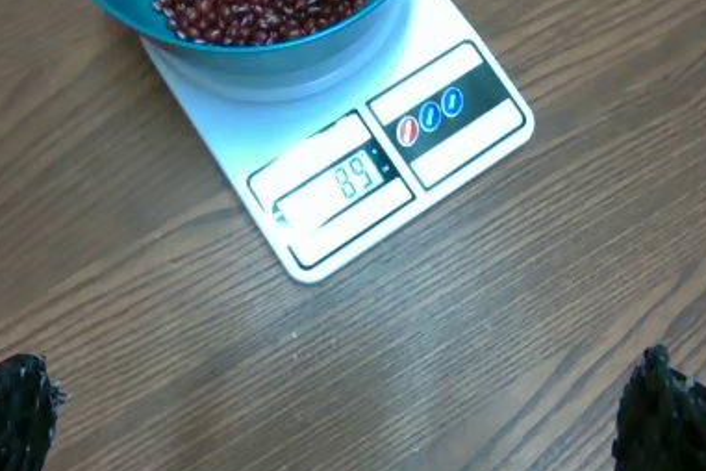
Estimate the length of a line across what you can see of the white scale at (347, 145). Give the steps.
Real size ≈ 15.2 cm
Edges: (222, 167), (461, 14)
Apparent size = √((461 - 222)² + (167 - 14)²) = 284 px
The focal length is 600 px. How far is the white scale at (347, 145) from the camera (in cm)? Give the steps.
Depth = focal length × real size / apparent size = 600 × 15.2 / 284 = 32.1 cm
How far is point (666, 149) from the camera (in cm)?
33.2
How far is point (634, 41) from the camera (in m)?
0.349
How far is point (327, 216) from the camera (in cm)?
30.4
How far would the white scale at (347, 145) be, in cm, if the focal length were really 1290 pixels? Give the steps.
Depth = focal length × real size / apparent size = 1290 × 15.2 / 284 = 69.0 cm
